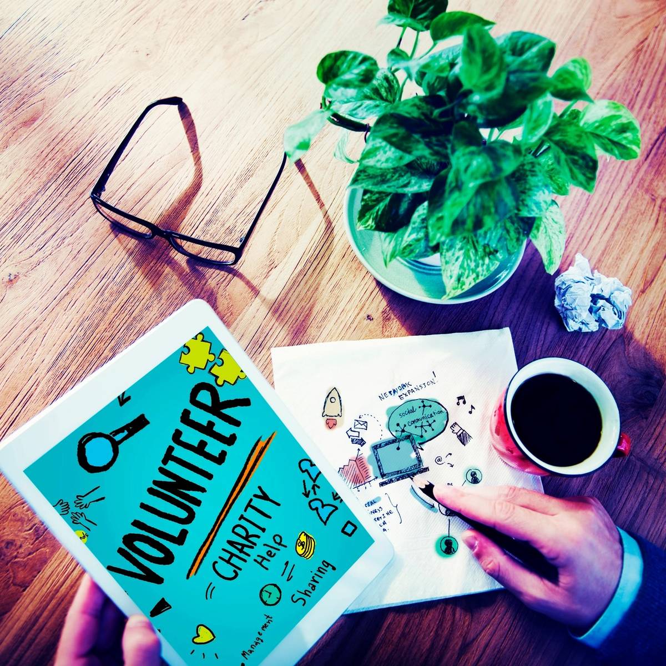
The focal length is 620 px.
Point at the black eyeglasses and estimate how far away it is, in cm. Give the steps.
Position in the image: (168, 234)
Edge pixels: (116, 149), (239, 260)
Size in the image = √((239 − 116)² + (260 − 149)²) = 166 px
Real size ≈ 11.2 cm
Depth = focal length × real size / size in the image = 620 × 11.2 / 166 = 41.8 cm
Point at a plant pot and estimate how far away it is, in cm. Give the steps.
Position in the image: (415, 270)
Edge pixels: (347, 236), (492, 292)
Size in the image = √((492 − 347)² + (292 − 236)²) = 155 px
Real size ≈ 9.7 cm
Depth = focal length × real size / size in the image = 620 × 9.7 / 155 = 38.8 cm
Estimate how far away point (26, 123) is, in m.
0.425
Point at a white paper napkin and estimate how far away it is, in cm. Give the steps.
Position in the image: (417, 412)
Edge pixels: (379, 340), (449, 596)
Size in the image = √((449 − 379)² + (596 − 340)²) = 265 px
Real size ≈ 17.8 cm
Depth = focal length × real size / size in the image = 620 × 17.8 / 265 = 41.6 cm
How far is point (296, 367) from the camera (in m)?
0.413
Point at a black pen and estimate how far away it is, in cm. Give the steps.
Position in the image: (505, 542)
Edge pixels: (417, 483), (556, 576)
Size in the image = √((556 − 417)² + (576 − 483)²) = 167 px
Real size ≈ 11.2 cm
Depth = focal length × real size / size in the image = 620 × 11.2 / 167 = 41.6 cm
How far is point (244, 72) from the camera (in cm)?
43.4
